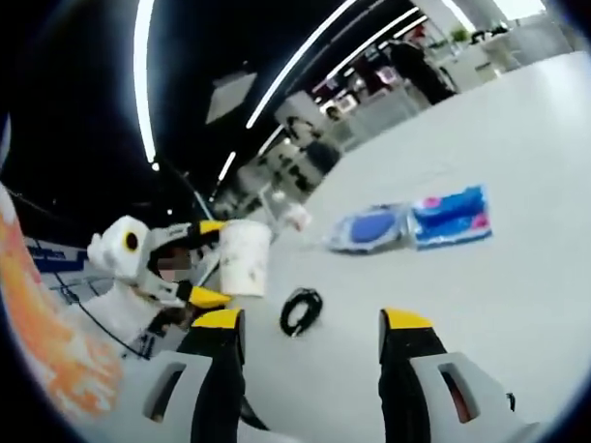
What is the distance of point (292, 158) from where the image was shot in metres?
4.693

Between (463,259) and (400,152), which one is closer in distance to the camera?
(463,259)

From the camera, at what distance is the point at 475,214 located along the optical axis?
208 millimetres

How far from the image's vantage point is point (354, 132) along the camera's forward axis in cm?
113.7

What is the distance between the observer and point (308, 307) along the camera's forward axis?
35.7 centimetres

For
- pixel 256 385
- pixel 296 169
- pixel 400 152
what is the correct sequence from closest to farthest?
pixel 256 385, pixel 400 152, pixel 296 169

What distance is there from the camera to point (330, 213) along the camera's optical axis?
2.194ft

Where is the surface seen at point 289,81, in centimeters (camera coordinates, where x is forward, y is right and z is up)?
(405.6, -18.4, 331.8)

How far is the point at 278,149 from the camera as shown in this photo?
15.499ft

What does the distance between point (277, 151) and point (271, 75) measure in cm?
184.8

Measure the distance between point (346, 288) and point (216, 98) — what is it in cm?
344.7

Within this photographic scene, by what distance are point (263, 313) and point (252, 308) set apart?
8.8cm

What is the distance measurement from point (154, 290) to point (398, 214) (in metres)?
0.419

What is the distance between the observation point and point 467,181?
0.268 metres

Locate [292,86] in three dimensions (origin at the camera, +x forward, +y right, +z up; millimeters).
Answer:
(4116, -112, 3205)

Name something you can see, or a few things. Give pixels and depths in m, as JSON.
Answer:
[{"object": "cup", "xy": [244, 256], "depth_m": 0.209}]

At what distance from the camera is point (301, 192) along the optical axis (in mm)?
4779

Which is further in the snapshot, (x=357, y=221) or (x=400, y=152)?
(x=400, y=152)
